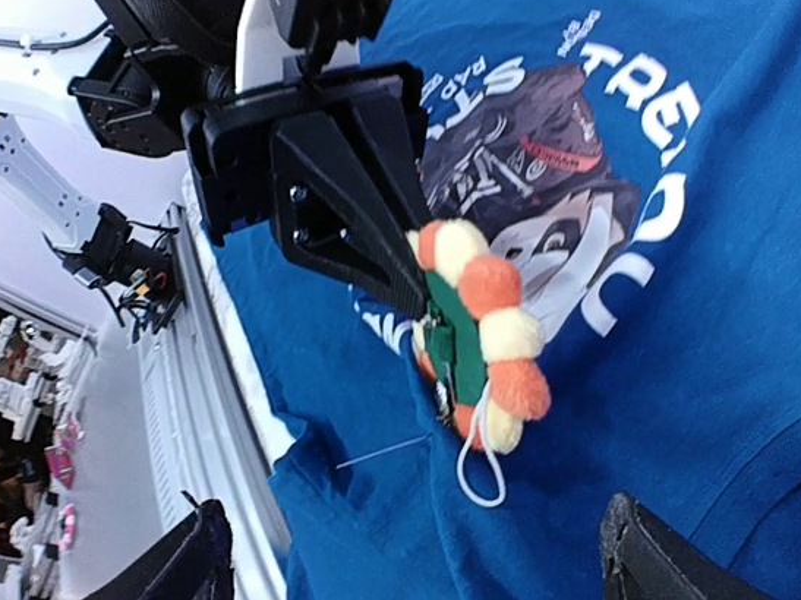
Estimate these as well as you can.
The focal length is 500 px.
Does the clothing at <649, 91> lie left or right of the jaws? Format: JSON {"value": "right"}
Up or down in my own frame, to aim at the clothing at <649, 91>? Format: JSON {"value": "up"}
How far off is the clothing at <649, 91> from whoever took this picture (cm)? Format: JSON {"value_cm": 20.3}
